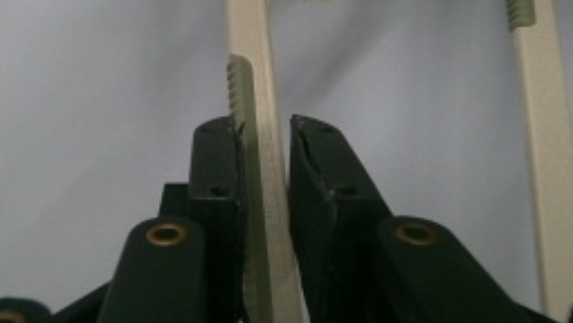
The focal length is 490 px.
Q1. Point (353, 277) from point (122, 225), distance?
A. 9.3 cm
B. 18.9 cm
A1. A. 9.3 cm

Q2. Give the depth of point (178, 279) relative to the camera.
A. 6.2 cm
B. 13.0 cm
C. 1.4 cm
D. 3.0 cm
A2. A. 6.2 cm

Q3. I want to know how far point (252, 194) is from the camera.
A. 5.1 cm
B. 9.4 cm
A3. B. 9.4 cm

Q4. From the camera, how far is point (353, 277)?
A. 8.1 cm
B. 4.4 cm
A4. A. 8.1 cm

